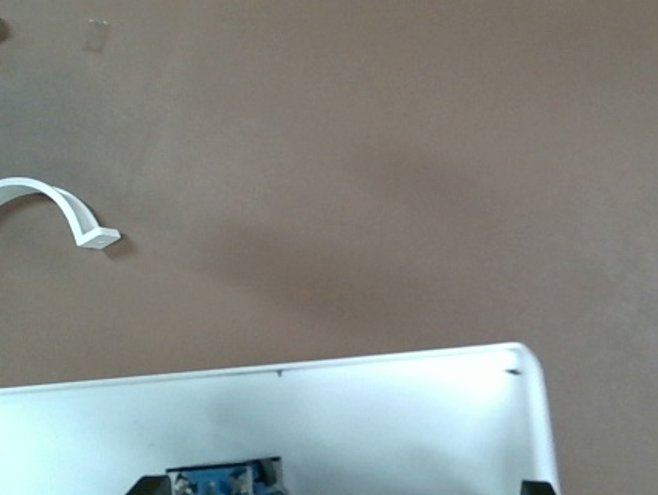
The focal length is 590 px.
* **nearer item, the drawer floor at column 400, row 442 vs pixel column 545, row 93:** The drawer floor at column 400, row 442
